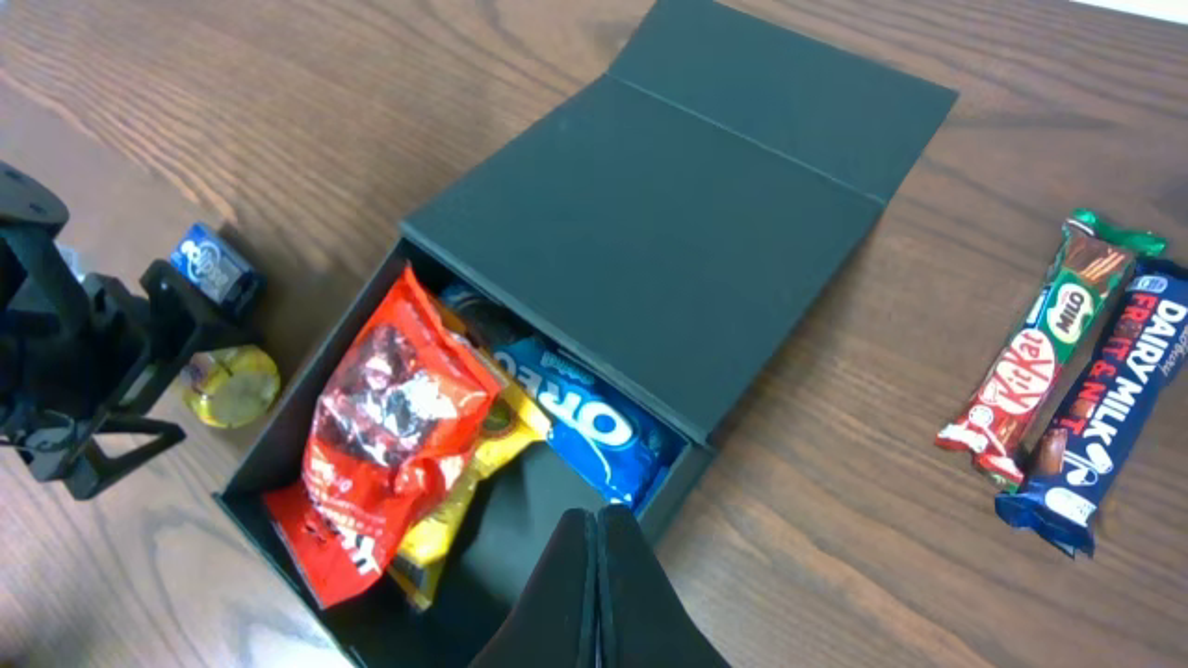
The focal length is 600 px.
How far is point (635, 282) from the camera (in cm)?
30.2
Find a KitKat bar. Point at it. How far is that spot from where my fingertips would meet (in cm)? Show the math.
Where the fingertips would meet: at (587, 552), depth: about 9.5 cm
KitKat bar: at (1099, 251), depth: about 28.0 cm
Ahead = object depth - fingertip depth = 28.0 - 9.5 = 18.5 cm
Right of the fingertips: about 24.1 cm
Down from the fingertips: about -7.2 cm
Straight-line distance = sqrt(ahead^2 + right^2 + down^2) = sqrt(18.5^2 + 24.1^2 + (-7.2)^2) = 31.2 cm
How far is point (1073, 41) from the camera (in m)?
0.324
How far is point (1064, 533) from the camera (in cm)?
26.1
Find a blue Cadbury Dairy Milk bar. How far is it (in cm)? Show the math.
Position in the image: (1086, 442)
Edge pixels: (1040, 534), (1178, 267)
Size in the image = sqrt((1178 - 1040)^2 + (534 - 267)^2) = 301 px
True size: about 13.8 cm
Depth = focal length * true size / size in the image = 600 * 13.8 / 301 = 27.5 cm
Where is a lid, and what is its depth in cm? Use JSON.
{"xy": [661, 221], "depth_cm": 32.5}
